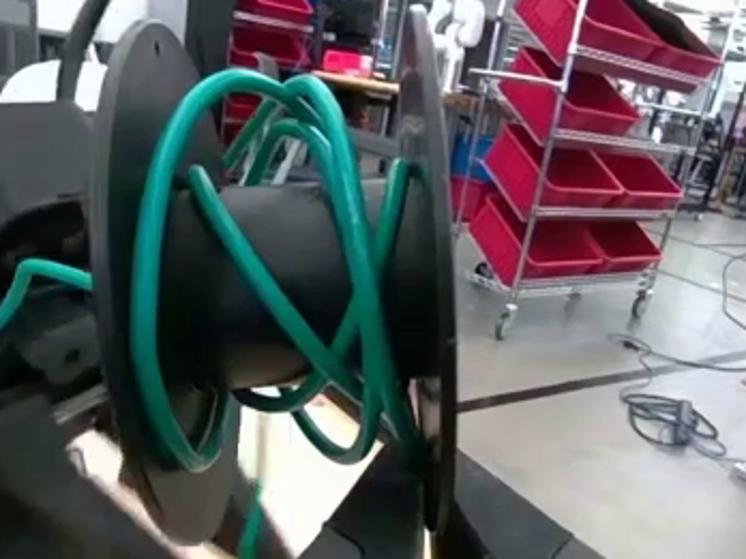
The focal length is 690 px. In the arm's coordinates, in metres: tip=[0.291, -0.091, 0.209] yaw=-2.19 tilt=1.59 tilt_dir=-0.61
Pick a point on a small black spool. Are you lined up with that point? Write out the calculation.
Small black spool: pixel (226, 350)
Where the gripper would land if it went straight down: (428, 470)
Error right in the picture: about -0.035 m
Error up in the picture: about 0.014 m
Picture right, in the arm's axes = (cos(yaw), sin(yaw)) = (cos(-2.19), sin(-2.19)) = (-0.580, -0.814)
Picture up, in the arm's axes = (-sin(yaw), cos(yaw)) = (0.814, -0.580)
Move = error right * picture right + error up * picture up = -0.035 * (-0.580, -0.814) + 0.014 * (0.814, -0.580) = (0.032, 0.020) m
New position = tip + move = (0.291, -0.091) + (0.032, 0.020) = (0.323, -0.071) m
Length of the move = sqrt(0.032^2 + 0.020^2) = 0.038 m
Lined up (within 0.02 m)? 0.038 >= 0.02, so no
